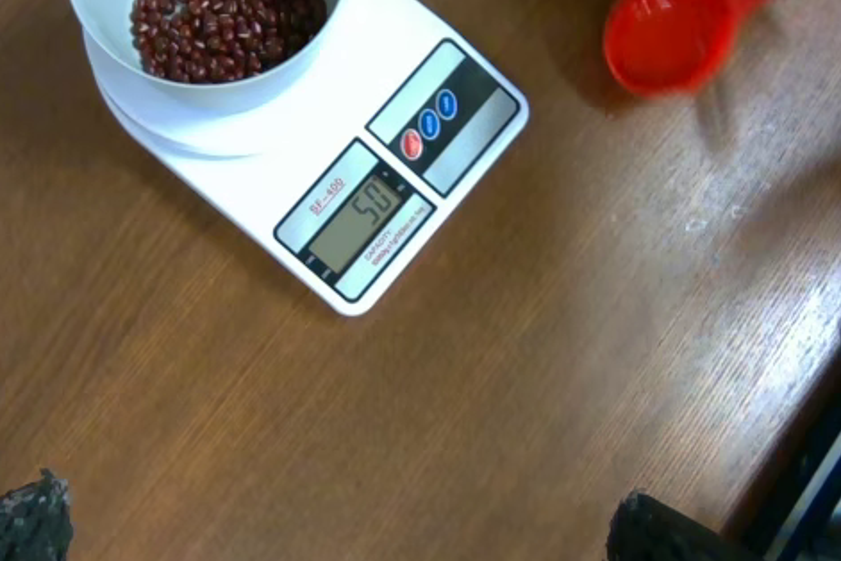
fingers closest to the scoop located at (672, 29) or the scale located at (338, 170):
the scale
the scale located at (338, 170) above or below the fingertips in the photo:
above
